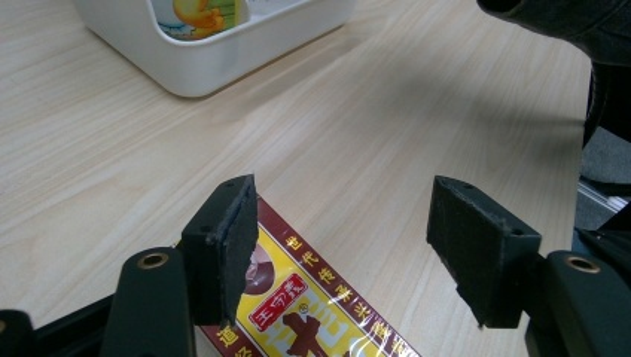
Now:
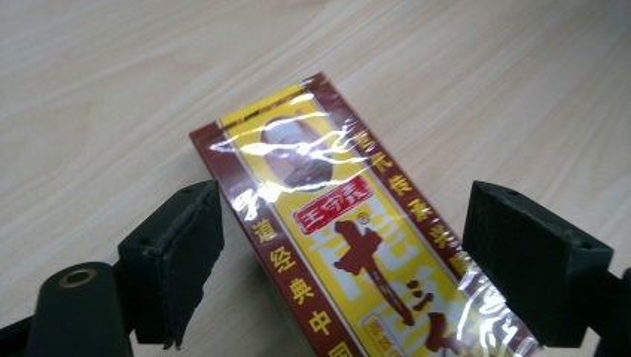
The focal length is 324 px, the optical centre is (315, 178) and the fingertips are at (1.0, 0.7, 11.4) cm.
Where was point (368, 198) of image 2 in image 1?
[305, 291]
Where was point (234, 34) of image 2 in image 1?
[170, 154]
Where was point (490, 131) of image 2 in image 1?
[386, 212]
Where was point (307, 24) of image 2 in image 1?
[233, 139]
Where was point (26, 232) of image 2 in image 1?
out of view
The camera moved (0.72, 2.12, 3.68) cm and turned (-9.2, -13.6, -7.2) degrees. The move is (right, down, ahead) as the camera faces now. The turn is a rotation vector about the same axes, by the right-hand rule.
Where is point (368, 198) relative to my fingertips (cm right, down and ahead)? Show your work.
Match in image 1: (305, 291)
Lens distortion: small
With the camera's turn undone = (305, 291) rotated by (9.2, 13.6, 7.2) degrees = (371, 239)
Shift in y = 239 - 198 = 41 px
Pixels from centre = 239 - 178 = 61 px
Depth = (focal length * move down - pixels from centre * move ahead) / shift = (324 * 2.12 - 61 * 3.68) / 41 = (686.88 - 224.48) / 41 = 462.4 / 41 = 11.3 cm
Right of the camera = (x - centre x) * depth / focal length = (368 - 315) * 11.3 / 324 = 1.8 cm
Down from the camera = (y - centre y) * depth / focal length = (198 - 178) * 11.3 / 324 = 0.7 cm
From the fingertips = (right, down, depth) - fingertips = (1.8, 0.7, 11.3) - (1.0, 0.7, 11.4) = (0.8, 0.0, -0.1) cm
Between the fingers? yes
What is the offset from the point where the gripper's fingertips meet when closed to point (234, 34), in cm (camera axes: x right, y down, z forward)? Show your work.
Match in image 1: (170, 154)
Lens distortion: small
With the camera's turn undone = (170, 154) rotated by (9.2, 13.6, 7.2) degrees = (259, 91)
Shift in y = 91 - 34 = 57 px
Pixels from centre = 91 - 178 = -87 px
Depth = (focal length * move down - pixels from centre * move ahead) / shift = (324 * 2.12 - (-87) * 3.68) / 57 = (686.88 - (-320.16)) / 57 = 1007.04 / 57 = 17.7 cm
Right of the camera = (x - centre x) * depth / focal length = (234 - 315) * 17.7 / 324 = -4.4 cm
Down from the camera = (y - centre y) * depth / focal length = (34 - 178) * 17.7 / 324 = -7.9 cm
From the fingertips = (right, down, depth) - fingertips = (-4.4, -7.9, 17.7) - (1.0, 0.7, 11.4) = (-5.4, -8.6, 6.3) cm
Between the fingers? no
